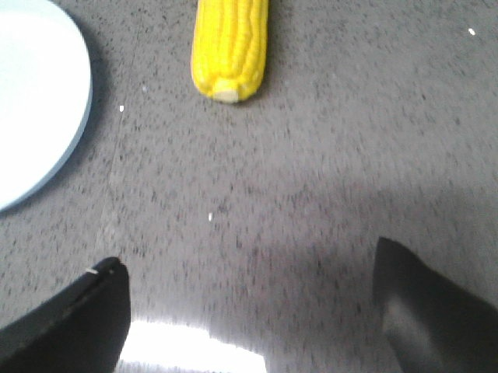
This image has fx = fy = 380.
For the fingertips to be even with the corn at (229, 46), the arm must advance 16.0 cm.
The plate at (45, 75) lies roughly 26.5 cm from the fingertips.
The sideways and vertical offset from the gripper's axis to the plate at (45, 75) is 16.0 cm to the left and 4.0 cm up.
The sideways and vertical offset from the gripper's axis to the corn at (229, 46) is 1.5 cm to the left and 6.3 cm up.
